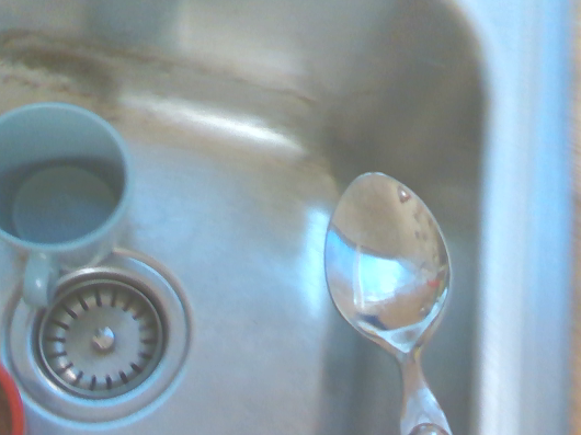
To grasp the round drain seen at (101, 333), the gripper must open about 8.0 centimetres.
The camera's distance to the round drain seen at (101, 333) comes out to 45.8 centimetres.
